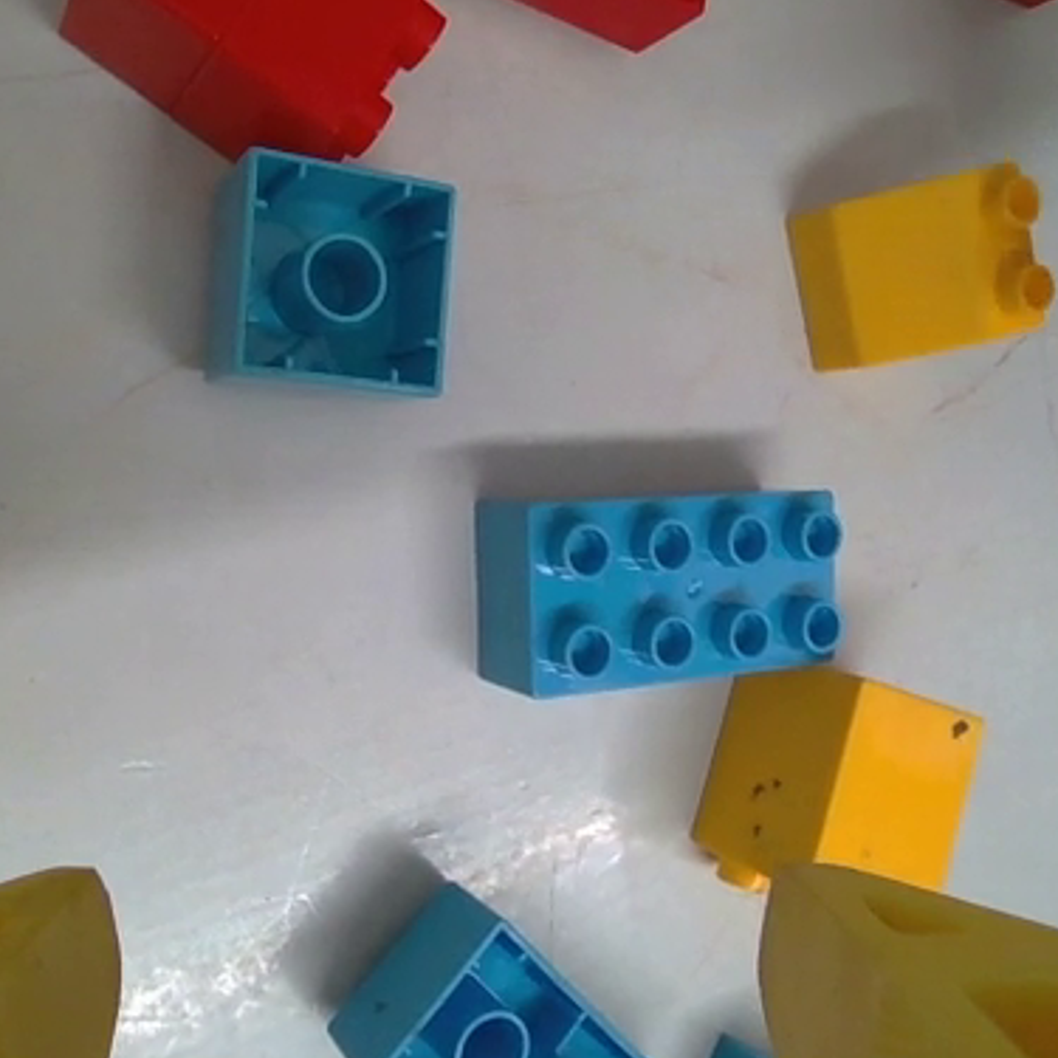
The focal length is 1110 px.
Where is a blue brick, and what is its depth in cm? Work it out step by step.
Position in the image: (607, 596)
Endpoints: (658, 498), (663, 682)
Apparent span = sqrt((663 - 658)**2 + (682 - 498)**2) = 184 px
True span ~ 3.1 cm
Distance from the camera = focal length * true span / apparent span = 1110 * 3.1 / 184 = 18.7 cm
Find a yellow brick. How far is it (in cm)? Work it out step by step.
Position in the image: (909, 272)
Endpoints: (907, 188), (940, 351)
Apparent span = sqrt((940 - 907)**2 + (351 - 188)**2) = 166 px
True span ~ 3.1 cm
Distance from the camera = focal length * true span / apparent span = 1110 * 3.1 / 166 = 20.7 cm
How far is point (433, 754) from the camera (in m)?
0.191
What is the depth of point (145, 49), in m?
0.153
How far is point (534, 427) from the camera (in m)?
0.197
